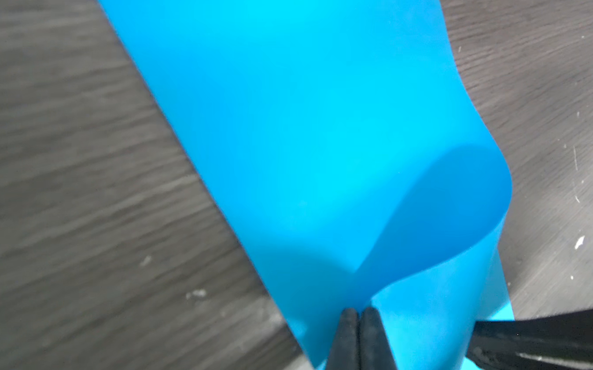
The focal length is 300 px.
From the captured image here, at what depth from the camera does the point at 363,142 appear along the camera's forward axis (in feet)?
0.31

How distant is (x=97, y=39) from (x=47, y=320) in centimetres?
5.8

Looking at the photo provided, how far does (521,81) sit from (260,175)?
0.422 ft

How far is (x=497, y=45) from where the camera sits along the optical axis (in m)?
0.11

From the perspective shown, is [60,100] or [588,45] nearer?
[60,100]

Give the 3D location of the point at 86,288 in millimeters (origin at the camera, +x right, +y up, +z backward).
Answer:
(-46, -21, -79)

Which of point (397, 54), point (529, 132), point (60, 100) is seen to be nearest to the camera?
point (60, 100)

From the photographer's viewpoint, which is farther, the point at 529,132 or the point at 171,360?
the point at 529,132

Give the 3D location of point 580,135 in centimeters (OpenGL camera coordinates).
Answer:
(17.2, 2.8, -14.8)

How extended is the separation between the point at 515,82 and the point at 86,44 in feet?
0.51

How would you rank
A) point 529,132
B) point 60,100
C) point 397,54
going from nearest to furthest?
point 60,100
point 397,54
point 529,132

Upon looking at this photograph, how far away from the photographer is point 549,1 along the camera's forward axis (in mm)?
119

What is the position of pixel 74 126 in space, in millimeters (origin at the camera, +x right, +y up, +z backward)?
(-46, 12, -73)

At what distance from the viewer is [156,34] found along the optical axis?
7.3cm

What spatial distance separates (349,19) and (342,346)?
3.40 inches

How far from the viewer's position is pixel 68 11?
0.224 ft

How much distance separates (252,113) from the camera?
8.2cm

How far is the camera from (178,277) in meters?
0.09

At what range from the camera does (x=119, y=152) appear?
0.250 ft

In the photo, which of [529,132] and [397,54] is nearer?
[397,54]

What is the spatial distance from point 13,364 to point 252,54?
8.1 centimetres

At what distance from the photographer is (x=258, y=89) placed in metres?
0.08

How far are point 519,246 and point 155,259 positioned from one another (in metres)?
0.16
